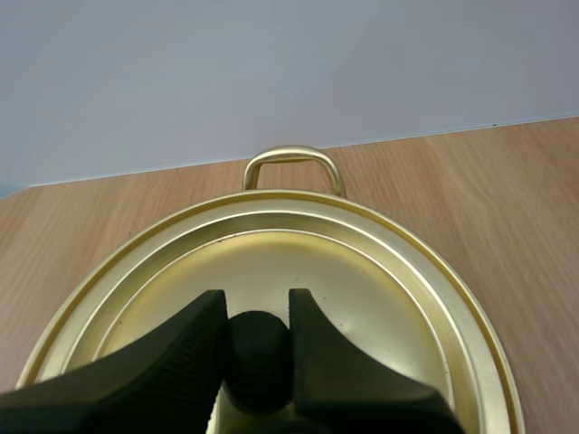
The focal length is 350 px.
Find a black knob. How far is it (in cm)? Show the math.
Pixel: (258, 362)
Edge pixels: (258, 311), (258, 414)
Size in the image = 414 - 311 = 103 px
Real size ≈ 3.2 cm
Depth = focal length · real size / size in the image = 350 · 3.2 / 103 = 10.9 cm
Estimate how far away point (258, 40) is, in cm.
24.2
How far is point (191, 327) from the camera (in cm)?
9.1
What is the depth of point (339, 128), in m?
0.303
